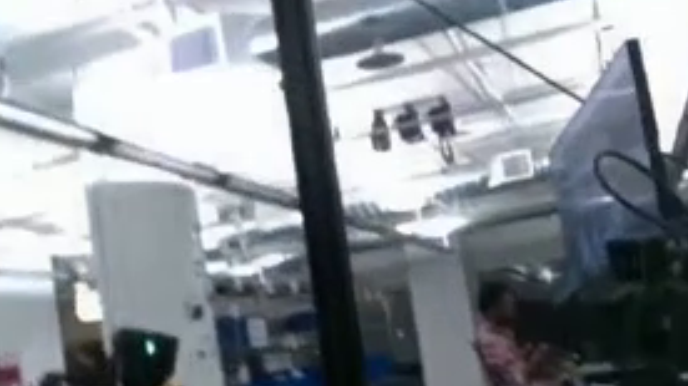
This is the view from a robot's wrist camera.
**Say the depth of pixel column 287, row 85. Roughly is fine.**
Its depth is about 0.8 m.

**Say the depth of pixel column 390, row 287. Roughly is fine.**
Its depth is about 5.0 m.

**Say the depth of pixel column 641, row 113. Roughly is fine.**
Its depth is about 1.0 m.

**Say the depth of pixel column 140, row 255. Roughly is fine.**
Its depth is about 4.2 m.

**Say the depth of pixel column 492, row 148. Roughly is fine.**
Its depth is about 5.2 m.

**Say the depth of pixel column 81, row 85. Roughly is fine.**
Its depth is about 4.2 m.

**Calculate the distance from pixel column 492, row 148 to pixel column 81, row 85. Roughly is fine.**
Just about 2.5 m.

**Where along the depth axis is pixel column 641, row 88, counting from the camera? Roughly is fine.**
1.0 m.

